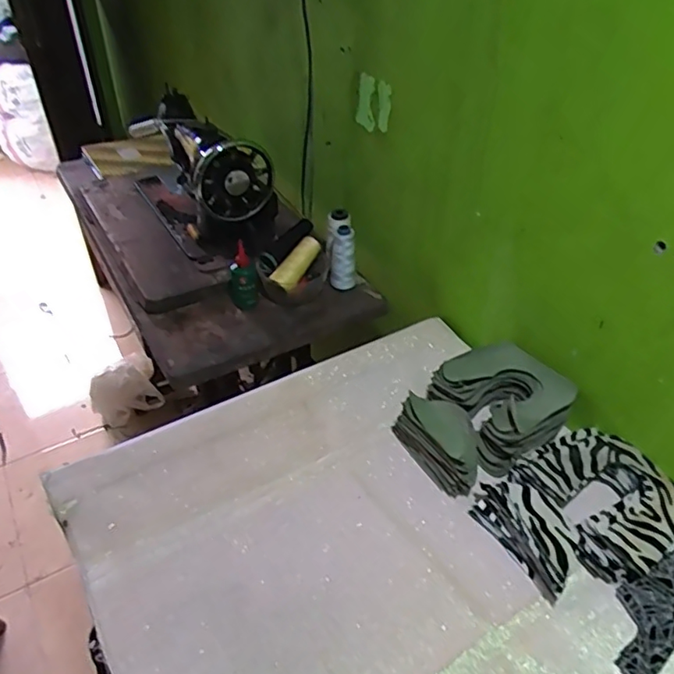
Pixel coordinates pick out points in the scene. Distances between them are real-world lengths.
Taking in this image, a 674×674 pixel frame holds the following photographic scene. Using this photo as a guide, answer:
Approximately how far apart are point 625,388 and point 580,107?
0.328 meters

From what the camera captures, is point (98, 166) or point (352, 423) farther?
point (98, 166)

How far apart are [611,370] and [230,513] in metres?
0.487

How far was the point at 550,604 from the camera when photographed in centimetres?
59.9

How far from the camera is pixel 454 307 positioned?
940 millimetres

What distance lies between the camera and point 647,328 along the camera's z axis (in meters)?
0.641

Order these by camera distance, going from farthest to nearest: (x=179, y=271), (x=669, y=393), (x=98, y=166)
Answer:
(x=98, y=166)
(x=179, y=271)
(x=669, y=393)

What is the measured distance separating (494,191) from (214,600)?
605 millimetres

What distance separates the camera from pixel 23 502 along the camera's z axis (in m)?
1.584

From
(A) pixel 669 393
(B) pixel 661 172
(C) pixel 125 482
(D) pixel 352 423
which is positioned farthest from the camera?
(D) pixel 352 423

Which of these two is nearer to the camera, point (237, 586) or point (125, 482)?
point (237, 586)

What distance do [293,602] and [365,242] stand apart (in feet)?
2.302

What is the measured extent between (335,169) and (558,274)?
56.0cm

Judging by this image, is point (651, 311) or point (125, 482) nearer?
point (651, 311)

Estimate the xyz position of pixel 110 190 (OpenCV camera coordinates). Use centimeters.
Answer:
(-49.8, -32.1, 128.0)

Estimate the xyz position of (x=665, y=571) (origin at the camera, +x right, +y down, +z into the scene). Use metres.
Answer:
(0.340, 0.242, 0.602)

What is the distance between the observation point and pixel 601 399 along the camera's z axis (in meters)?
0.731

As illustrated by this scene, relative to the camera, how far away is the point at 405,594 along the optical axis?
614 millimetres

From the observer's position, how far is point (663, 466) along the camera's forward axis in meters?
0.677

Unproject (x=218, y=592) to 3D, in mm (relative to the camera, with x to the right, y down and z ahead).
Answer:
(-125, 271, 617)

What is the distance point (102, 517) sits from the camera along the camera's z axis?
685 mm

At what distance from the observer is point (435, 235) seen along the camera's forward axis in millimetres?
948

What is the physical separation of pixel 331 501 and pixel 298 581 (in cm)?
10.9
